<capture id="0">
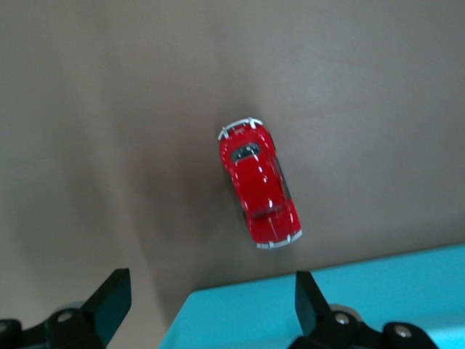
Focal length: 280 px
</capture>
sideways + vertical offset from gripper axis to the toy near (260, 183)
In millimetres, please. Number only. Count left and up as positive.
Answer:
-32, 47
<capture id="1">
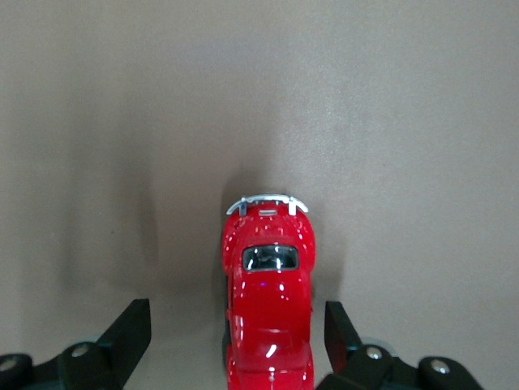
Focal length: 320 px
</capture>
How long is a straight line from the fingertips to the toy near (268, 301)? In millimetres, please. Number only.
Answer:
36
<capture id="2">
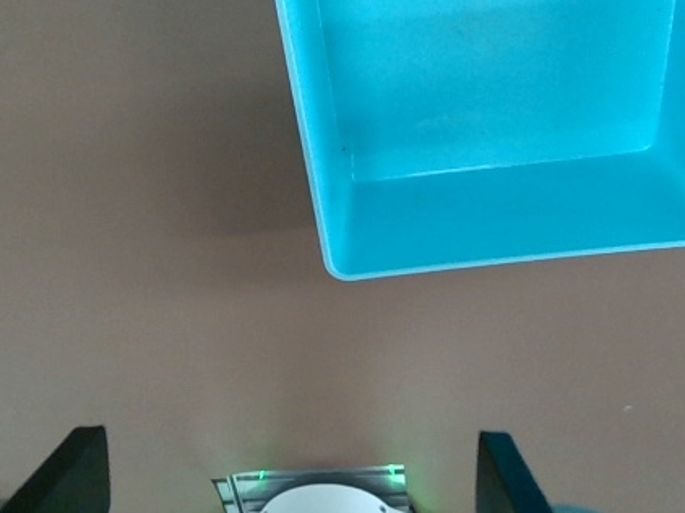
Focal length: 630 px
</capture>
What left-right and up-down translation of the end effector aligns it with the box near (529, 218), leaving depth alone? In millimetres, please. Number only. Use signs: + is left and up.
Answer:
-132, 33
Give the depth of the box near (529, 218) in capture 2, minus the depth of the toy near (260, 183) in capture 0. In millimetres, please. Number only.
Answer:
174
